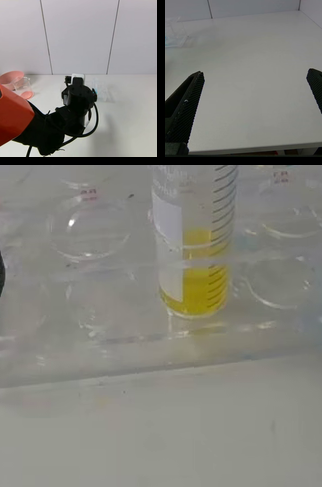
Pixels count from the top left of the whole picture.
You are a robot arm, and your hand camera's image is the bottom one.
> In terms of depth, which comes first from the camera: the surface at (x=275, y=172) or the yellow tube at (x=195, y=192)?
The yellow tube at (x=195, y=192).
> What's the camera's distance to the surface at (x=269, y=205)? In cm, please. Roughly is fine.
Approx. 31 cm.
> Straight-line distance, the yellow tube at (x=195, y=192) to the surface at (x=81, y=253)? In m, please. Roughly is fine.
Approx. 0.12 m.
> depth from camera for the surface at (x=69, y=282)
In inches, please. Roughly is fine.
Approx. 11 in.
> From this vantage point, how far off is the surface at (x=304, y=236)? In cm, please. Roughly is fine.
Approx. 29 cm.
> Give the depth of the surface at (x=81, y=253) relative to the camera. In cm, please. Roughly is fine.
Approx. 29 cm.
